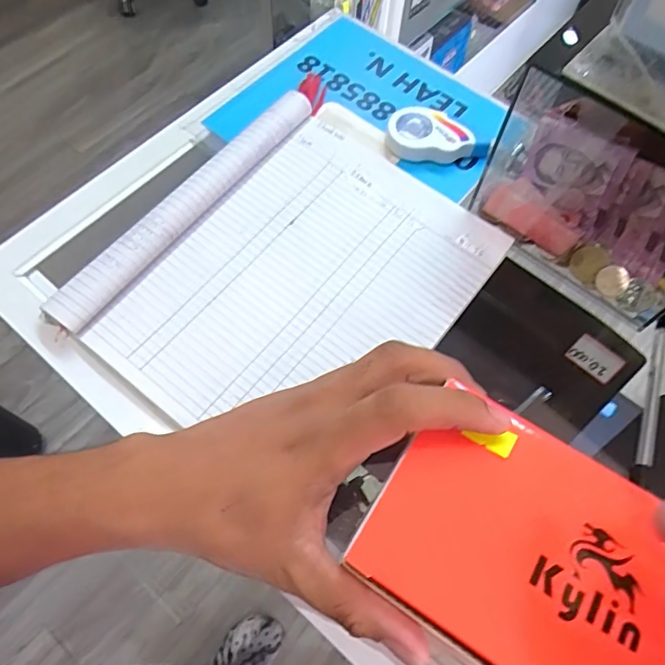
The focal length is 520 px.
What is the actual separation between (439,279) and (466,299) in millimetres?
24

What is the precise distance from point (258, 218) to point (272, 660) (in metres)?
1.114

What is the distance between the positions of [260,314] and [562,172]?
23.4cm

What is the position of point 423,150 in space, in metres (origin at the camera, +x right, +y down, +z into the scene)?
(0.073, -0.146, 0.418)

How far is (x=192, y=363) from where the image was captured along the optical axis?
0.333m

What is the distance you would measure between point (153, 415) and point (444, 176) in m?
0.285

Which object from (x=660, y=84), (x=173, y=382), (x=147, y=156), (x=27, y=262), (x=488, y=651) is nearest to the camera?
(x=488, y=651)

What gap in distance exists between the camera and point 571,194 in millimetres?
370

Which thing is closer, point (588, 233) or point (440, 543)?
point (440, 543)

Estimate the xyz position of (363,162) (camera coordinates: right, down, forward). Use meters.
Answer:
(0.025, -0.134, 0.411)

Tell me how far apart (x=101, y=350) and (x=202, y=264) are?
0.289 ft

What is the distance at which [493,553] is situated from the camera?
0.696 feet

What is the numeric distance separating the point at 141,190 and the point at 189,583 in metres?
1.103

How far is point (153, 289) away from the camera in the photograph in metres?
0.356

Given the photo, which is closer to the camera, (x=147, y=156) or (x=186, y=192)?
(x=186, y=192)

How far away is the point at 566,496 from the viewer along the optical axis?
22.1 centimetres

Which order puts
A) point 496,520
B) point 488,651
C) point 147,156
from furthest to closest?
point 147,156 → point 496,520 → point 488,651

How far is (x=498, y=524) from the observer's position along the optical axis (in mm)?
217

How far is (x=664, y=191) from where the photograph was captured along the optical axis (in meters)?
0.330

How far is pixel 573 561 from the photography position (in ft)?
0.688

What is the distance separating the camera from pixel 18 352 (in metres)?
1.393

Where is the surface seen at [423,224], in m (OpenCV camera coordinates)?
(0.068, -0.080, 0.386)

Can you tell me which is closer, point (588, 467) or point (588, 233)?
point (588, 467)
